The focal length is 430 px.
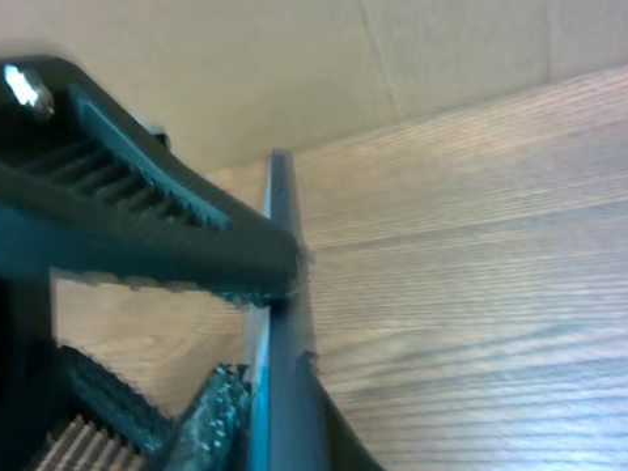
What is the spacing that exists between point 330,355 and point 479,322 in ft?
0.374

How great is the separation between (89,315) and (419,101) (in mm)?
468

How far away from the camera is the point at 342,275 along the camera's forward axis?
391 millimetres

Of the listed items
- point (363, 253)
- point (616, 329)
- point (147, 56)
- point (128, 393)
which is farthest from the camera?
point (147, 56)

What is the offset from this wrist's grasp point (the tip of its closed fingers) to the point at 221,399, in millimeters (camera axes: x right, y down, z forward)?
(-6, -6, -22)

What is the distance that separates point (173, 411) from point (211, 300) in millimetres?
115

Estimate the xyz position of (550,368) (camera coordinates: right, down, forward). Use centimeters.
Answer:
(14.7, 8.3, 28.0)

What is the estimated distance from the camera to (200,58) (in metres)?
0.458

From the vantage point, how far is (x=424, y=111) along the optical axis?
0.477m

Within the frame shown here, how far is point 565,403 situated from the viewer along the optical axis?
0.871 ft

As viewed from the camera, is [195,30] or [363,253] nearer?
[363,253]

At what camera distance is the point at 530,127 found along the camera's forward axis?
40.7 cm

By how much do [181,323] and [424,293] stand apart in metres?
0.247

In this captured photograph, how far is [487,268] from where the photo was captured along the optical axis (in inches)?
13.31

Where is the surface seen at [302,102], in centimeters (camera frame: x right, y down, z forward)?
(-1.4, -15.2, 48.7)

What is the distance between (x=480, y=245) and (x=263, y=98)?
28.8cm

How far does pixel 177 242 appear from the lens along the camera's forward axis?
0.061 meters

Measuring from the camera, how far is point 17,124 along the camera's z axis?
0.071 meters

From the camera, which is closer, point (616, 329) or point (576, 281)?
point (616, 329)

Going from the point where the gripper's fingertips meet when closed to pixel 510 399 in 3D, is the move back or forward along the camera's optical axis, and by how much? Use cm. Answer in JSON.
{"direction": "forward", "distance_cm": 18.3}

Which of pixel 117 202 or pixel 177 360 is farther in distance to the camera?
pixel 177 360

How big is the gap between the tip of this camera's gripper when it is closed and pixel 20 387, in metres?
0.083

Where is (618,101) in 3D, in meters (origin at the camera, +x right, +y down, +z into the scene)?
(0.256, -0.114, 0.385)

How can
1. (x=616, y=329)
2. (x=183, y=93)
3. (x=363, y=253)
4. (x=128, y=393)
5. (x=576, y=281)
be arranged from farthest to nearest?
(x=183, y=93) → (x=363, y=253) → (x=576, y=281) → (x=616, y=329) → (x=128, y=393)

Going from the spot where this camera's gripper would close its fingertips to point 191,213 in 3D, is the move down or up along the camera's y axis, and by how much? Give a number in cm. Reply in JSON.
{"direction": "up", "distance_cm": 3.8}

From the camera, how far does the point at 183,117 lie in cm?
52.5

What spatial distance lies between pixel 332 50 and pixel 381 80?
6.0 cm
